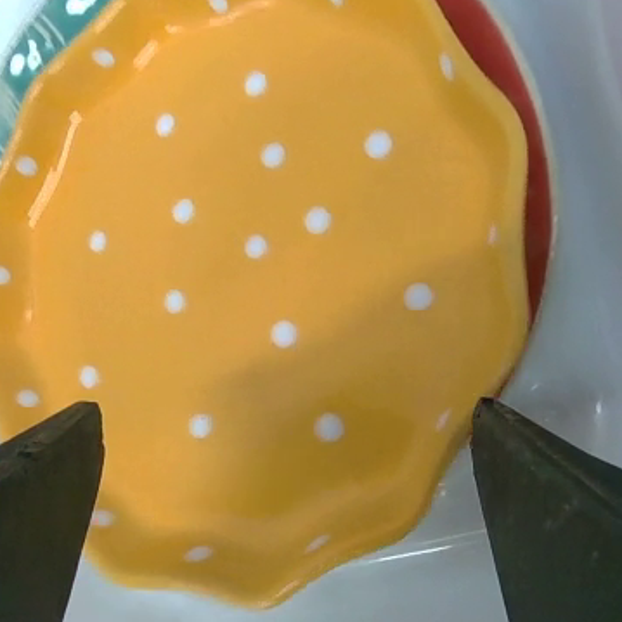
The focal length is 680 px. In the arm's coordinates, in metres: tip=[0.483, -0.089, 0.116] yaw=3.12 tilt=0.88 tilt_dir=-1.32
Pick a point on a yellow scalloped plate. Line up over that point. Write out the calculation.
Yellow scalloped plate: at (252, 227)
Going straight down, the gripper lands at: (344, 391)
Gap right in the image ≈ -0.030 m
Gap up in the image ≈ 0.048 m
Image right, in the arm's axes = (cos(yaw), sin(yaw)) = (cos(3.12), sin(3.12)) = (-1.000, 0.022)
Image up, in the arm's axes = (-sin(yaw), cos(yaw)) = (-0.022, -1.000)
Move = gap right · image right + gap up · image up = -0.030 · (-1.000, 0.022) + 0.048 · (-0.022, -1.000) = (0.029, -0.049) m
Goal = tip + move = (0.483, -0.089) + (0.029, -0.049) = (0.512, -0.138) m
Length of the move = √(0.029² + (-0.049)²) = 0.057 m
Lined up already (within 0.02 m)? 0.057 ≥ 0.02, so no
